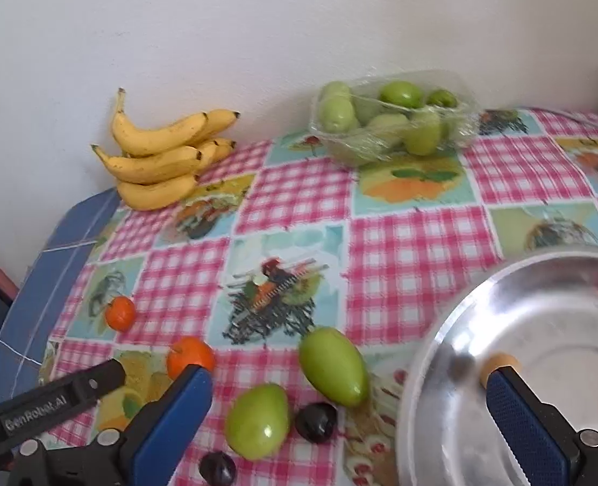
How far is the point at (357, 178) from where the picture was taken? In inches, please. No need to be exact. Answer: About 14 inches.
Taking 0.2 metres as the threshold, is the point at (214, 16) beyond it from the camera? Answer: Yes.
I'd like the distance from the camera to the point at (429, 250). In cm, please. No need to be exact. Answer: About 25 centimetres.
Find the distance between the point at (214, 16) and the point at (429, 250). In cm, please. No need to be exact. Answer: About 40 centimetres.
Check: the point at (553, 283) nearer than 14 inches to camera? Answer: Yes.
